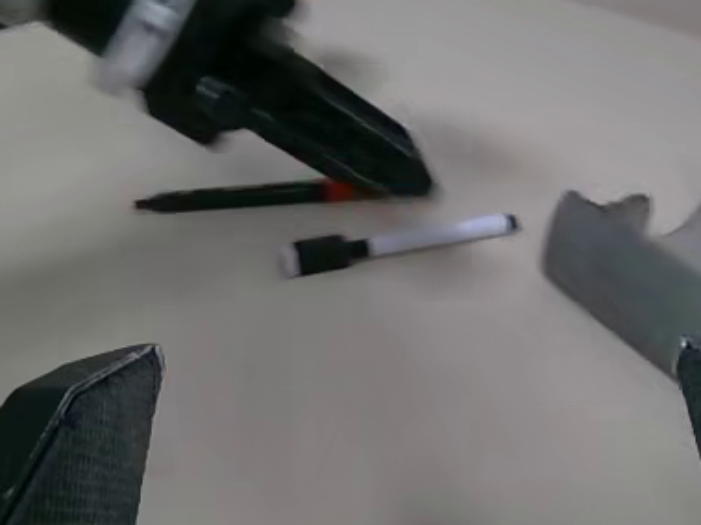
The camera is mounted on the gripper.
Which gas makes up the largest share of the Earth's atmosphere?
Nitrogen.
Tell me the distance from the camera to the point located at x=248, y=198. Tell me briefly.
Somewhere near 355 millimetres.
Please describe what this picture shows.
A black robotic gripper reaches over a dark pen-like object on a pale surface, with another writing instrument and a grey object nearby.
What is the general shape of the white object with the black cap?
Long, thin and cylindrical.
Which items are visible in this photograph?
The photograph shows a white marker with a black cap, a dark pen with a red section, a grey object with a notched edge, and black robotic gripper parts.
